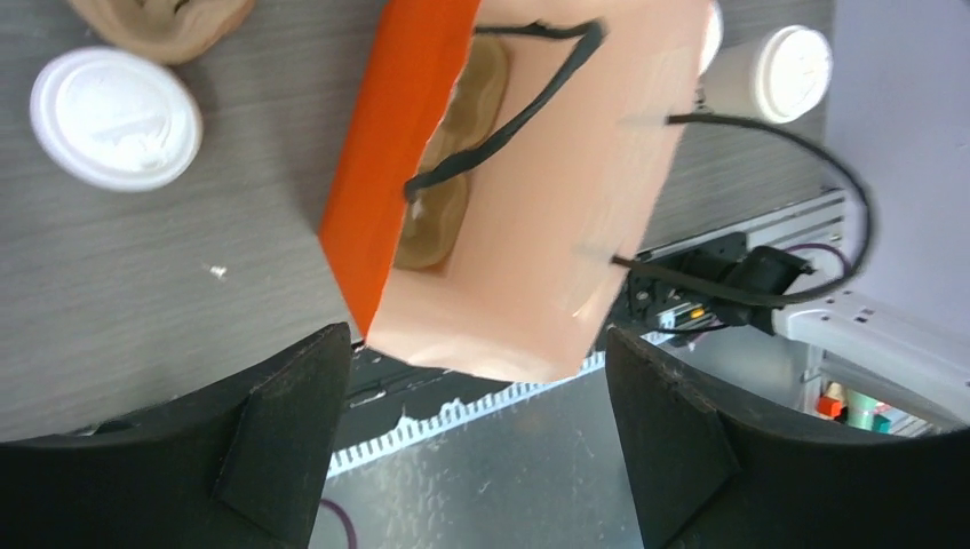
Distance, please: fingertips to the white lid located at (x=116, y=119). Close to 33.8 centimetres.
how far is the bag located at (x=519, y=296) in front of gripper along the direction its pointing Approximately 12.2 centimetres.
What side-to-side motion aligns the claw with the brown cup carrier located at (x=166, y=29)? That's 20.2 centimetres to the left.
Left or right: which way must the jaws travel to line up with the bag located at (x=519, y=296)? Right, judging by the image.
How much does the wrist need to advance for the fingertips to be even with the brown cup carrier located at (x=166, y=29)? The brown cup carrier located at (x=166, y=29): 24.1 centimetres.
